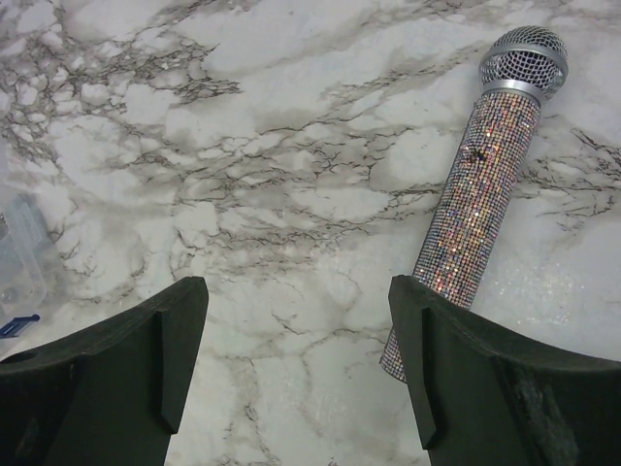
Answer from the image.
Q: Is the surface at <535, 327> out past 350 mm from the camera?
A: no
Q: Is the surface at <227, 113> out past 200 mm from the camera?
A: yes
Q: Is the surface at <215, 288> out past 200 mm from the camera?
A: yes
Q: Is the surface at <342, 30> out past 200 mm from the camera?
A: yes
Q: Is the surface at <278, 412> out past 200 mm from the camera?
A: yes
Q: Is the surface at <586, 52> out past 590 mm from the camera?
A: no
